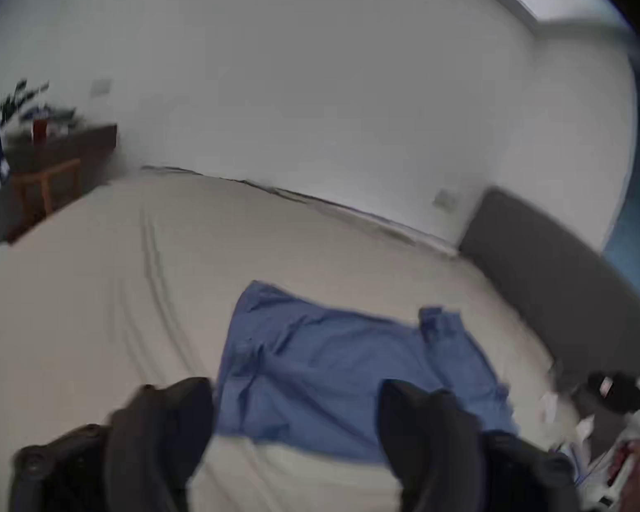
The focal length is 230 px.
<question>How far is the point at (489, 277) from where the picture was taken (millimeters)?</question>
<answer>Looks like 1128 millimeters.</answer>
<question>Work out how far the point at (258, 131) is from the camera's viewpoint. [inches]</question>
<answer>41.7 inches from the camera.</answer>
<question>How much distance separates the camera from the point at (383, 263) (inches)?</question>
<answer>It's roughly 32.2 inches from the lens.</answer>
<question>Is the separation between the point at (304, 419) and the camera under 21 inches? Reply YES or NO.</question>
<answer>YES</answer>
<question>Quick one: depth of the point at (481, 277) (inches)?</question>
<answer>The camera is 42.9 inches from the point at (481, 277).</answer>
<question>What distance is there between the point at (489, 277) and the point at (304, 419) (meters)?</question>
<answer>My estimate is 1.312 meters.</answer>
